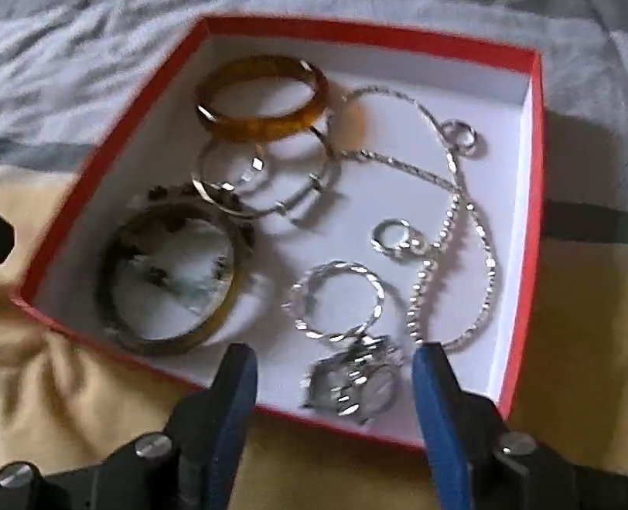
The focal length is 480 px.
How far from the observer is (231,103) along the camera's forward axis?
10.49 inches

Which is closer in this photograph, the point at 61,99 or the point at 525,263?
the point at 525,263

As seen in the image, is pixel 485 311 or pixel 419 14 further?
pixel 419 14

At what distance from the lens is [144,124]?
241 millimetres

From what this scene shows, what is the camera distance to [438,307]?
19.4 cm

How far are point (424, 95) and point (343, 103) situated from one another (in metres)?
0.047

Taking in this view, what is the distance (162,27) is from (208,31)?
0.281 ft

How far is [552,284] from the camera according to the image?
189mm

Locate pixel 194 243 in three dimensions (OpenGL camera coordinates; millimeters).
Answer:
(-57, 5, -222)

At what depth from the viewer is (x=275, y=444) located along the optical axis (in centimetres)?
16.9

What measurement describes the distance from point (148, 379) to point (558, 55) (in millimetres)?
306

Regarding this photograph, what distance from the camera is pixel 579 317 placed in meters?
0.179

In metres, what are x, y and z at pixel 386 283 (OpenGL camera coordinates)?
(0.031, -0.013, -0.203)

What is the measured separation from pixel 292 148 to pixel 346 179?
36mm

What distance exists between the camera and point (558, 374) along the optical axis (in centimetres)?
17.0

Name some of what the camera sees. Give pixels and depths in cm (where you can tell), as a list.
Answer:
- silver chain (492, 270)
- amber bangle (261, 96)
- watch (354, 378): 17.6 cm
- dark brown bangle (168, 285)

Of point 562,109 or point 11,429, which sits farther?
point 562,109

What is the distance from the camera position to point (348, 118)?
25.2 cm
